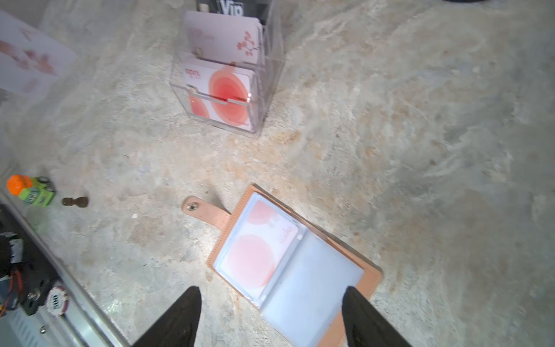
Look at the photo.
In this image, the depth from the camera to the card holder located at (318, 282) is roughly 8 in.
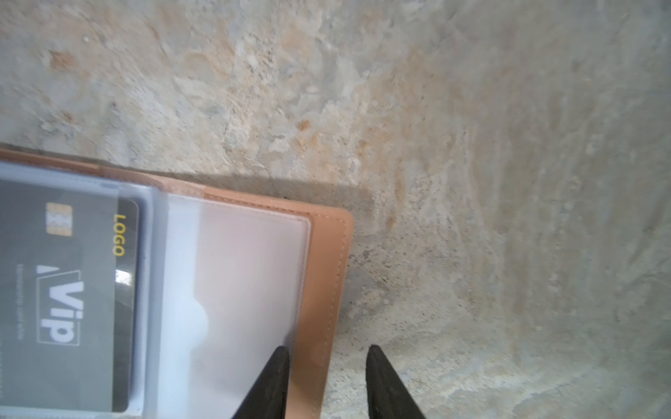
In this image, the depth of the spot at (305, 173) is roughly 4 in.
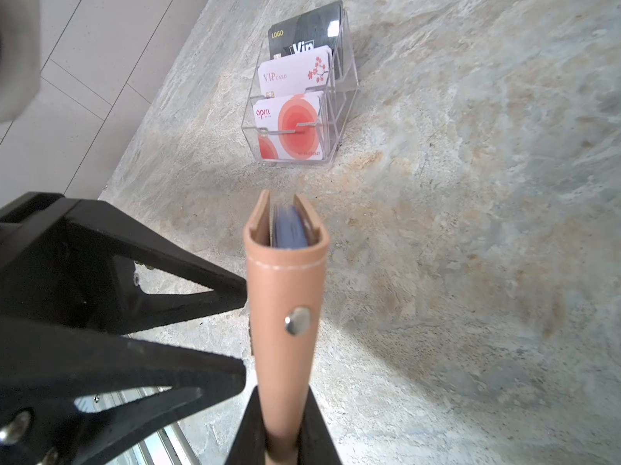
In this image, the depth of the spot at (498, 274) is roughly 8 in.
